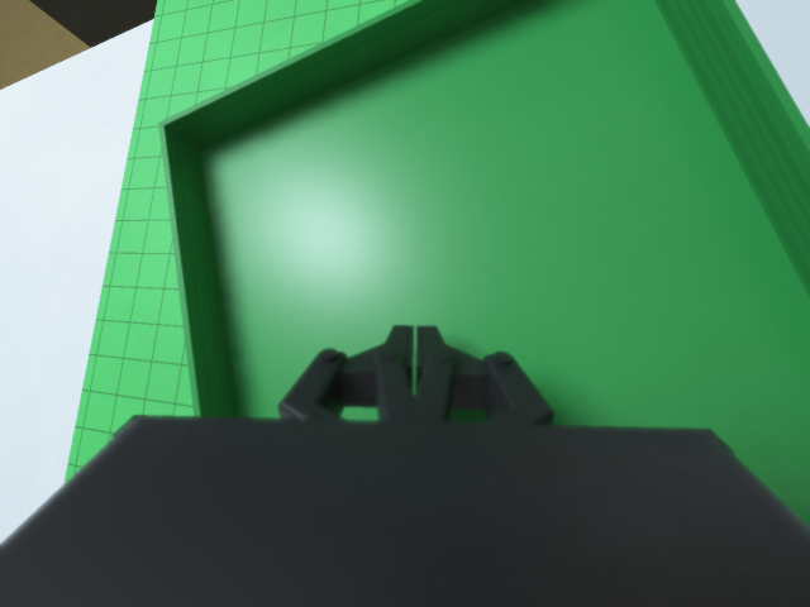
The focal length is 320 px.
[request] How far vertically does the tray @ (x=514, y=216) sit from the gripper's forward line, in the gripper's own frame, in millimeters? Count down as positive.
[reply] -34
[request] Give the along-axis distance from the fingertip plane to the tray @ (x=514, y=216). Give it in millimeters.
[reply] 28
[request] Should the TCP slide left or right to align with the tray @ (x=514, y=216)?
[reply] right
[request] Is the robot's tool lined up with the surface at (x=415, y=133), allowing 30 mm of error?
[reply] no
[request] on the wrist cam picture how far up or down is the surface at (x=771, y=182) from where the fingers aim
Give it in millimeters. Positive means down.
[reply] -47
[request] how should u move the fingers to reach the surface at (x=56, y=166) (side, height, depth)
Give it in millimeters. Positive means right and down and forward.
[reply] [-203, -47, 101]
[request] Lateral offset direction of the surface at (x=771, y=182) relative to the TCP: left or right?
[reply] right
